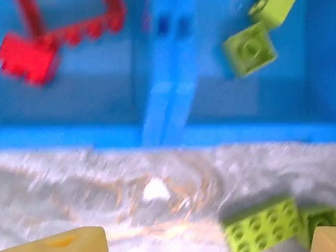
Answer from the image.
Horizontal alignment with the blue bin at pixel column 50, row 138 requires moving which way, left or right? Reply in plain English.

To reach the blue bin at pixel column 50, row 138, the hand has to go left.

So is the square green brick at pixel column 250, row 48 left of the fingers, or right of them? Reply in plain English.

The square green brick at pixel column 250, row 48 lies to the gripper's right.

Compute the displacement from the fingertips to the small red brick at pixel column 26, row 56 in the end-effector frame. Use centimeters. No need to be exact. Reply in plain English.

In gripper coordinates, the offset from the fingertips to the small red brick at pixel column 26, row 56 is 12 cm to the left, 1 cm up and 15 cm forward.

